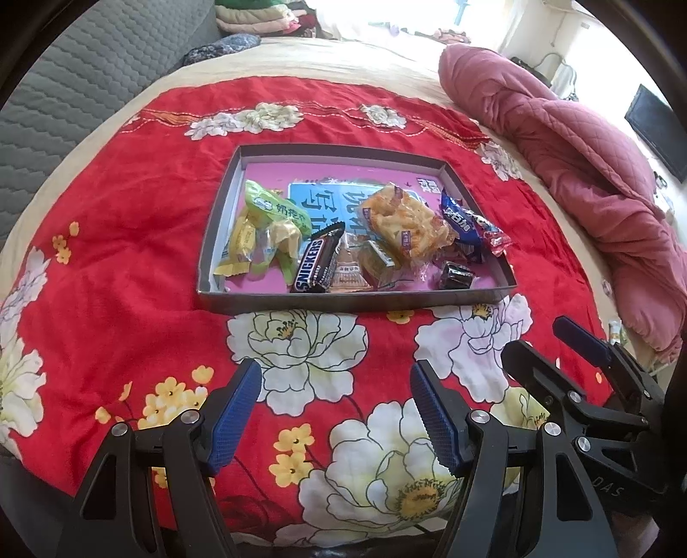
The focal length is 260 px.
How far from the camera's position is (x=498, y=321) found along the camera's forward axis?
0.242 m

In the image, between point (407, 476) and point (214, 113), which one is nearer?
point (407, 476)

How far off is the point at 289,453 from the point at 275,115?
19.29 inches

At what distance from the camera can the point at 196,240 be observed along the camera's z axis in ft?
0.767

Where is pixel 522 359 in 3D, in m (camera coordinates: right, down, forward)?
(0.092, 0.032, 0.106)

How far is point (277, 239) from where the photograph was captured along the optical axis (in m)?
0.215

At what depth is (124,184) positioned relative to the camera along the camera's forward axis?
0.817ft

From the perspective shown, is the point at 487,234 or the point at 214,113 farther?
the point at 214,113

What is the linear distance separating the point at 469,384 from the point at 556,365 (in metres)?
0.125

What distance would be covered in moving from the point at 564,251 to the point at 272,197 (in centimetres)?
48.8

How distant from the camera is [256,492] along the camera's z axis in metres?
0.133

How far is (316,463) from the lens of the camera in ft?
0.505

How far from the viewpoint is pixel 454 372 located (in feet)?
0.684

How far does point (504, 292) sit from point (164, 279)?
0.333 metres

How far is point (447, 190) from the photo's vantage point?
34.4 centimetres

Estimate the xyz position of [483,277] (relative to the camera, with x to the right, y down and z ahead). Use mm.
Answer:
(164, -19, 266)

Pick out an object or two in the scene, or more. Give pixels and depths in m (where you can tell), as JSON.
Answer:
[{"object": "small dark sweet", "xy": [455, 275], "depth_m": 0.230}, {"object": "blue packet", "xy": [462, 223], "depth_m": 0.239}, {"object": "shallow grey tray", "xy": [223, 202], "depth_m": 0.248}, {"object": "pink quilt", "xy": [580, 172]}, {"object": "red blanket", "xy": [129, 258], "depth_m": 0.217}, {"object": "green packet", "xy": [275, 208], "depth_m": 0.227}]

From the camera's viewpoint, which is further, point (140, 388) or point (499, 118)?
point (499, 118)
